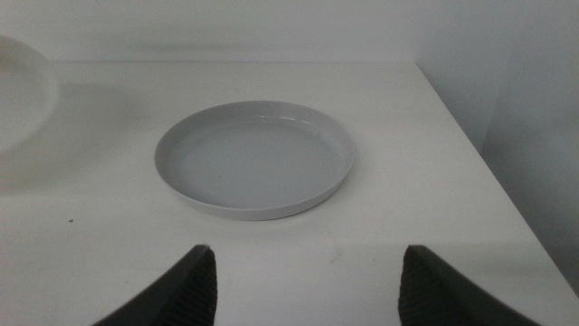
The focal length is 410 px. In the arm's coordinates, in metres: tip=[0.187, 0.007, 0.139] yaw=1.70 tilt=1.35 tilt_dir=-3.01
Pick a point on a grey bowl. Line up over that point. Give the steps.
Grey bowl: at (256, 158)
Spot straight below the gripper: below the image
Gap right in the image ~ -0.040 m
Gap up in the image ~ 0.263 m
Image right, in the arm's axes = (cos(yaw), sin(yaw)) = (cos(1.70), sin(1.70)) = (-0.129, 0.992)
Image up, in the arm's axes = (-sin(yaw), cos(yaw)) = (-0.992, -0.129)
Move = gap right * image right + gap up * image up = -0.040 * (-0.129, 0.992) + 0.263 * (-0.992, -0.129) = (-0.256, -0.074) m
Target = tip + move = (0.187, 0.007) + (-0.256, -0.074) = (-0.069, -0.067) m
Length of the move = sqrt((-0.256)**2 + (-0.074)**2) = 0.266 m
Lined up before the move (within 0.02 m)? 0.266 >= 0.02, so no
